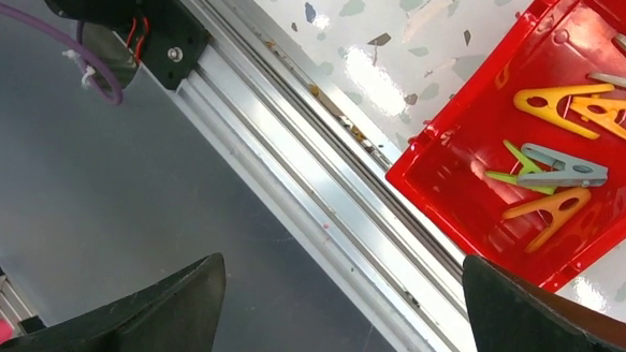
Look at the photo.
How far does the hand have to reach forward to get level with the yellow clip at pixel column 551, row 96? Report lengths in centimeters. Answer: 15.0 cm
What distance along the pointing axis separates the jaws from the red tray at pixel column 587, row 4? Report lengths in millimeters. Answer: 185 mm
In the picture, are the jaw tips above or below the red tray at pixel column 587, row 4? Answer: below
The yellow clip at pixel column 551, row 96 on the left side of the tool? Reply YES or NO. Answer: NO
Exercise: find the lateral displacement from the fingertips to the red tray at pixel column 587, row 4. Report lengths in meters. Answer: 0.152 m to the right
